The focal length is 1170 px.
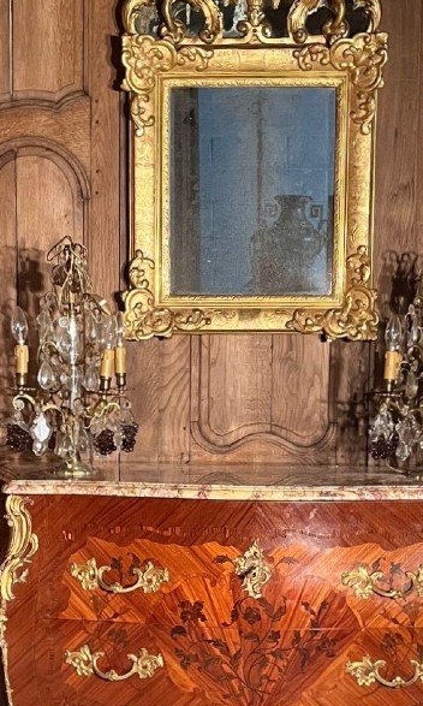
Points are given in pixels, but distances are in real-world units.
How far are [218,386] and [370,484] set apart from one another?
0.67 m

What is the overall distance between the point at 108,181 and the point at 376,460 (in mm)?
1073

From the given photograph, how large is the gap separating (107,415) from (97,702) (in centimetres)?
71

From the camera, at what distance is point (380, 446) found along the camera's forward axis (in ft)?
9.84

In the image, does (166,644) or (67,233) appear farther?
(67,233)

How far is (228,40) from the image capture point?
3.21m

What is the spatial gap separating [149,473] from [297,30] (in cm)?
127

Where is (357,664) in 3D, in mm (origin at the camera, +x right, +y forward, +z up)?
(347, 2751, -741)

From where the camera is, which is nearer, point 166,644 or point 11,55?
point 166,644

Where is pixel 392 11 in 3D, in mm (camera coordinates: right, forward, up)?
(496, 3218, 935)

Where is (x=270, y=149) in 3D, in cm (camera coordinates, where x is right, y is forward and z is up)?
(16, 321, 56)

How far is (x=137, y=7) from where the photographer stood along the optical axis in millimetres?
3221

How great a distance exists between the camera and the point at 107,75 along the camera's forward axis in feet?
10.7

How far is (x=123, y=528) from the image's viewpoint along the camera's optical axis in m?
2.77

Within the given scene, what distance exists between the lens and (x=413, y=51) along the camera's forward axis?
10.6ft

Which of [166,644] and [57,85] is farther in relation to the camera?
[57,85]

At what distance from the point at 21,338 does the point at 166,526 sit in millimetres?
658

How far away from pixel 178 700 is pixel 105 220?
132cm

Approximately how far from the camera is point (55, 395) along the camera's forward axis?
300 cm

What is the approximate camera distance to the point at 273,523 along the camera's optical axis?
2732 mm

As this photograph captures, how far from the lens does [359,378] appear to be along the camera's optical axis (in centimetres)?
326
